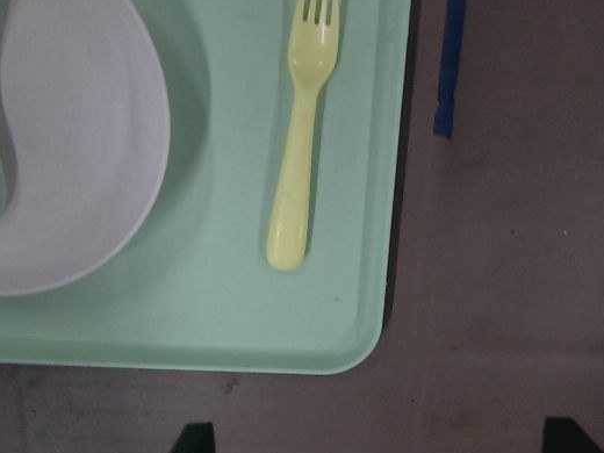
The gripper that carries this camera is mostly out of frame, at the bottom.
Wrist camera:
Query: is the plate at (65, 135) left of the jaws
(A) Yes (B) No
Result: (A)
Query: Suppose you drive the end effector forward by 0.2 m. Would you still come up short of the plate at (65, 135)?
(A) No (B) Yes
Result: (A)
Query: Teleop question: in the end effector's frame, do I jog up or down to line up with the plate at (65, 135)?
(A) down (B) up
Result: (B)
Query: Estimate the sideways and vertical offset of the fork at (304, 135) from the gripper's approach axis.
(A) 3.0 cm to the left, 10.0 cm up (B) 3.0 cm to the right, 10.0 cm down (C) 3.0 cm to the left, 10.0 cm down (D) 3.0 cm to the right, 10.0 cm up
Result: (A)
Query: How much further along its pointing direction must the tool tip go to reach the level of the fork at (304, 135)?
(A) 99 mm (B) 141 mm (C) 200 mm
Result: (B)
